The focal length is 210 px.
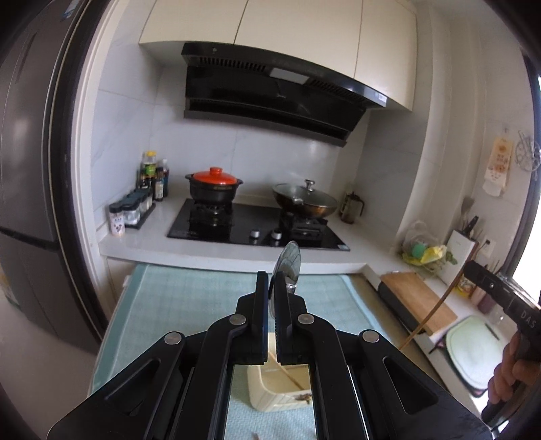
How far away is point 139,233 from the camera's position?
0.665 meters

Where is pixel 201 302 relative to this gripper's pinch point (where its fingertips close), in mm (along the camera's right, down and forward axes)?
(-189, 183, 405)

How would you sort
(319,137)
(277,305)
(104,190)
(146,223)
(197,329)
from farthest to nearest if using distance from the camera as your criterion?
(319,137) > (146,223) > (104,190) > (197,329) > (277,305)

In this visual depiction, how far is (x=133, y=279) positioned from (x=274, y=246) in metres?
0.515

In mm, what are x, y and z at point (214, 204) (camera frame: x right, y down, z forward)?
(-229, -81, 852)

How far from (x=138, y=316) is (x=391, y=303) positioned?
79.2 centimetres

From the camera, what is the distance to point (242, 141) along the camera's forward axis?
1063mm

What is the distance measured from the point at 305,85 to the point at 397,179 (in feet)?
2.116

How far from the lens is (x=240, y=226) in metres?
0.887

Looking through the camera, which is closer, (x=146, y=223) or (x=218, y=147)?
(x=146, y=223)

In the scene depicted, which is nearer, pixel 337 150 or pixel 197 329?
pixel 197 329

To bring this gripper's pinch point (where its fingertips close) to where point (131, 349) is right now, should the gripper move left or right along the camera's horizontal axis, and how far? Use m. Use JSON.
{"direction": "left", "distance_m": 0.312}

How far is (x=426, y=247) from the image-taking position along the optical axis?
0.755 meters

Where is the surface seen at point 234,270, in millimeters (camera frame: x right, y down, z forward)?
(-113, 152, 675)

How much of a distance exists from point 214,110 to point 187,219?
1.747 ft

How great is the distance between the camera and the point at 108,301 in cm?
60.3

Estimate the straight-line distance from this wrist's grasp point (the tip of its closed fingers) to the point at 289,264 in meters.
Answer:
0.016

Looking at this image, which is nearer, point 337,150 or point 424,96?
point 424,96

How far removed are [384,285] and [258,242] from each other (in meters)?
0.508

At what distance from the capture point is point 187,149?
101.3 centimetres

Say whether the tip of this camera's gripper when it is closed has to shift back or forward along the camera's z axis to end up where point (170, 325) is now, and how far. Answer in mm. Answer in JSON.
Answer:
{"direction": "forward", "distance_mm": 306}

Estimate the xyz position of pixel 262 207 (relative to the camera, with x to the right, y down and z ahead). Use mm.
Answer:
(-35, -90, 1150)

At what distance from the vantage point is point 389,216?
3.129 ft

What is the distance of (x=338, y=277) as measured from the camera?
0.764m

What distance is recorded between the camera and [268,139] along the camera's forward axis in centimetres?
108.5

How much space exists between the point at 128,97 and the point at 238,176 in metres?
0.723

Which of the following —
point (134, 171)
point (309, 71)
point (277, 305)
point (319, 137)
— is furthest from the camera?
point (319, 137)
